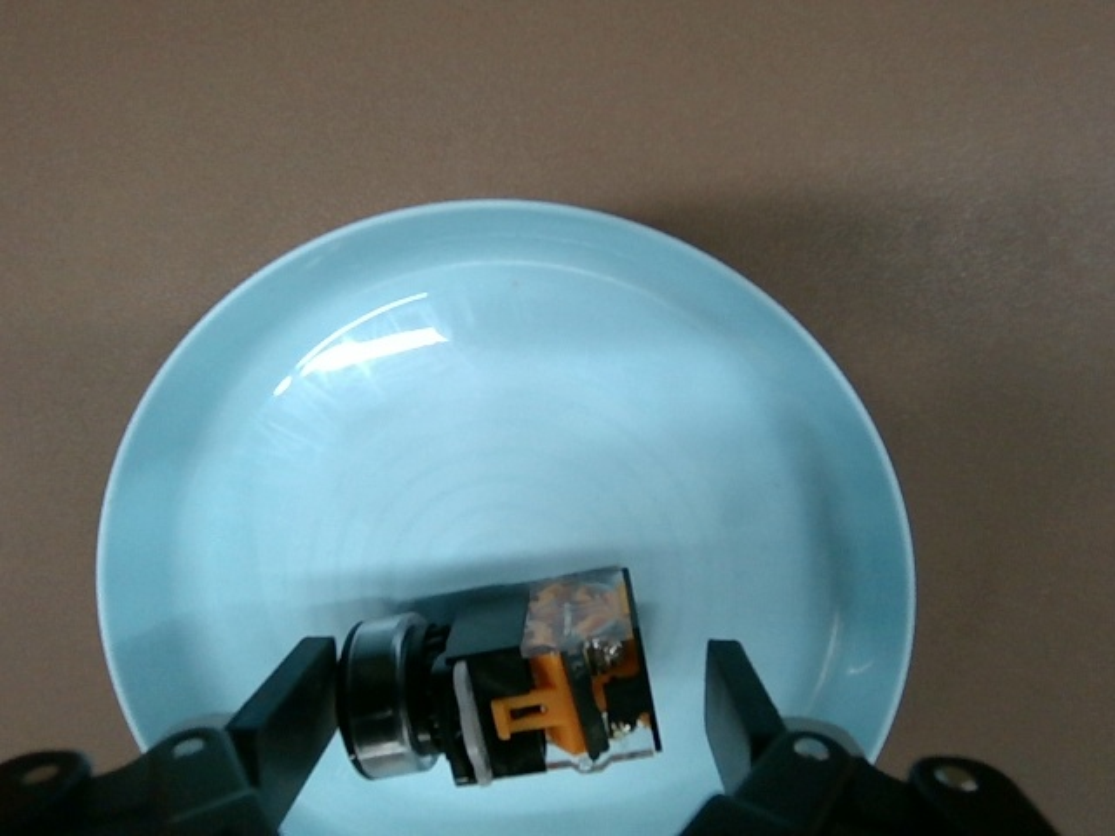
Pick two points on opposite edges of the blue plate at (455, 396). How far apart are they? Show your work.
Actual size ≈ 17.6 cm
Edges: (103, 519), (902, 515)
Apparent size = √((902 − 103)² + (519 − 515)²) = 799 px
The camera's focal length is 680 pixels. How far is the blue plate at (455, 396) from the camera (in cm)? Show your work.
Distance = focal length × actual size ÷ apparent size = 680 × 17.6 ÷ 799 = 15.0 cm
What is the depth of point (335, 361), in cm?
15.7
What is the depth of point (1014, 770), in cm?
17.6
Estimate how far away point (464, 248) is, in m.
0.145
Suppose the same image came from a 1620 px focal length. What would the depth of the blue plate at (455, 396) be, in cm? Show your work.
Distance = focal length × actual size ÷ apparent size = 1620 × 17.6 ÷ 799 = 35.7 cm
